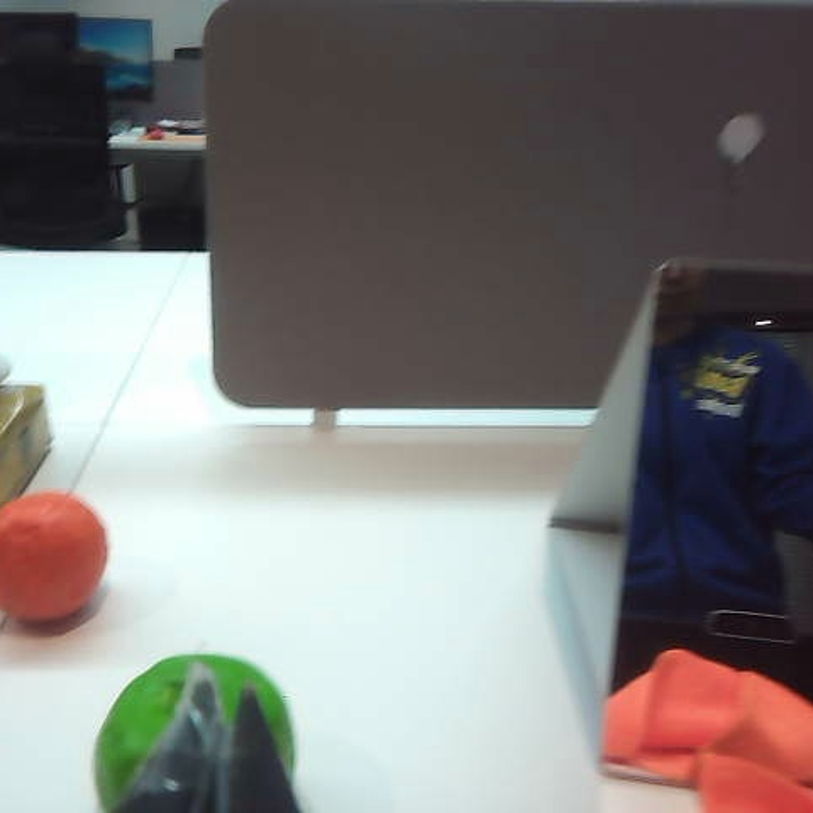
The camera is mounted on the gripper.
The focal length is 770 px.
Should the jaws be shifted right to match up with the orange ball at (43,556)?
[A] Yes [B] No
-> B
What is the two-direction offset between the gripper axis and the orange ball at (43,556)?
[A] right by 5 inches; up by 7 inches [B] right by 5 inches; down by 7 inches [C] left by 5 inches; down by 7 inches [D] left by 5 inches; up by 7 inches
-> C
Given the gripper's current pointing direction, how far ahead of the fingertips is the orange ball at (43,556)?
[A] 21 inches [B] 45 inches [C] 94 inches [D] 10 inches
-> D
